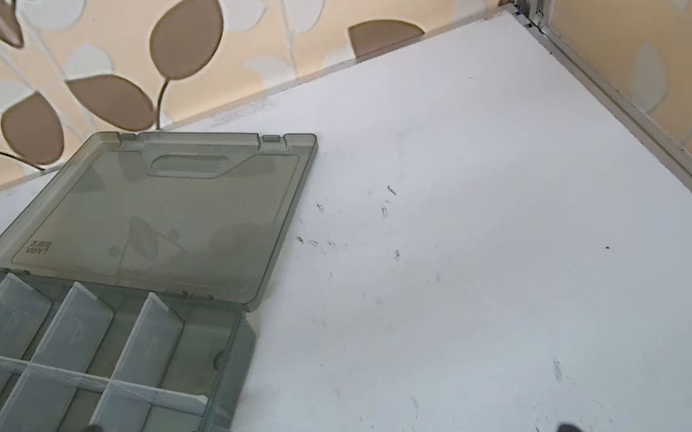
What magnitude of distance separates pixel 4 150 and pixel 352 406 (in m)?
0.527

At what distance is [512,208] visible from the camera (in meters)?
0.394

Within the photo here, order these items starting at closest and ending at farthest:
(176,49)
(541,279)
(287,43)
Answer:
(541,279) → (176,49) → (287,43)

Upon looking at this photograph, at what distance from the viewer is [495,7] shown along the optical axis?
1.943 feet

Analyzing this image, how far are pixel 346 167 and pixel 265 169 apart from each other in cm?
8.7

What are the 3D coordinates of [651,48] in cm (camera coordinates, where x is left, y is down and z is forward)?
(-31.2, -16.2, 45.8)

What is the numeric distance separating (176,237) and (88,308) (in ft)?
0.319

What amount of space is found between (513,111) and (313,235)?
0.237 metres

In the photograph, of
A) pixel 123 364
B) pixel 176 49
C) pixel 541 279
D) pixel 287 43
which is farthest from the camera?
pixel 287 43

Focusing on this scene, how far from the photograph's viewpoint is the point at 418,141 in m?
0.457

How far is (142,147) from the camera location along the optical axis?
0.525 meters

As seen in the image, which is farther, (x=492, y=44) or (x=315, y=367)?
(x=492, y=44)

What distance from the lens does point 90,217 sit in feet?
1.522

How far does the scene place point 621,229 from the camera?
365 mm

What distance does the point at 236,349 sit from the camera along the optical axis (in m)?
0.324

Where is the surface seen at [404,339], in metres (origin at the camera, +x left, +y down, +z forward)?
(-0.044, 0.088, 0.344)

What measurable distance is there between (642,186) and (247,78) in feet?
1.452

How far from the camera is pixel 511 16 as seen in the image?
1.795 feet

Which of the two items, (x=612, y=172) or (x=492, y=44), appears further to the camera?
(x=492, y=44)

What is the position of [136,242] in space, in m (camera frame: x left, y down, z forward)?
(0.210, 0.024, 0.436)

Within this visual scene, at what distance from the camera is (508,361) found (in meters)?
0.323

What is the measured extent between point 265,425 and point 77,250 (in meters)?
0.262

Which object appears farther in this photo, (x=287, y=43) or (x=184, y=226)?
(x=287, y=43)
